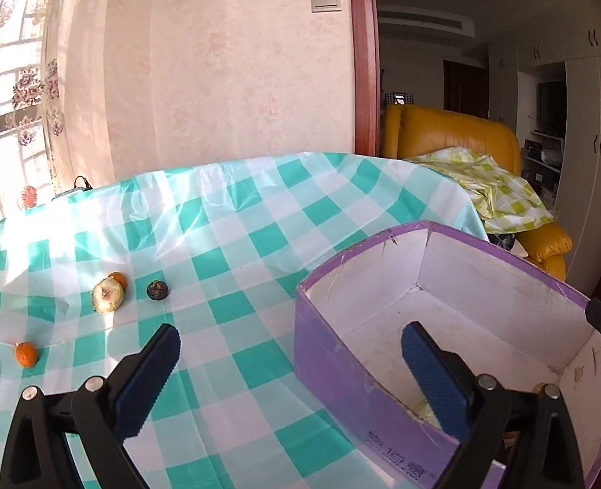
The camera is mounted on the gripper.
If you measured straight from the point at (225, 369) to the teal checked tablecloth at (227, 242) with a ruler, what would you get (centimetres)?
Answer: 25.6 cm
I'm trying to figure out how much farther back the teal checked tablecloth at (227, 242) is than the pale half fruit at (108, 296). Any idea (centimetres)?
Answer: 14.2 cm
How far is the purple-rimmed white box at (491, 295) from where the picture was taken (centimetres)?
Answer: 29.7 cm
